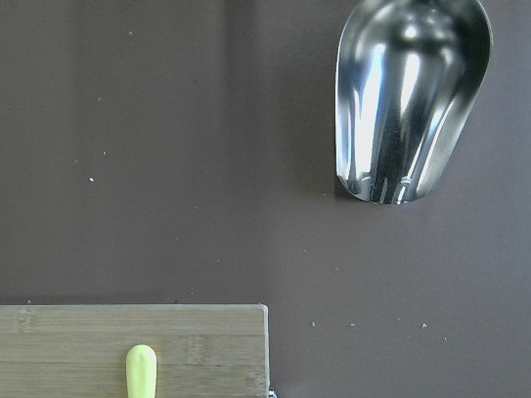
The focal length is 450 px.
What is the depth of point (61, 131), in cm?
36.3
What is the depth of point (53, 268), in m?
0.36
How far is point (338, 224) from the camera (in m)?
0.34
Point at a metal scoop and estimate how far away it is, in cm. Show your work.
Location: (408, 92)
Endpoints: (335, 102), (472, 102)
Span in the image = 472 - 335 = 137 px
Real span: about 9.1 cm
Distance = focal length * real span / span in the image = 450 * 9.1 / 137 = 29.9 cm
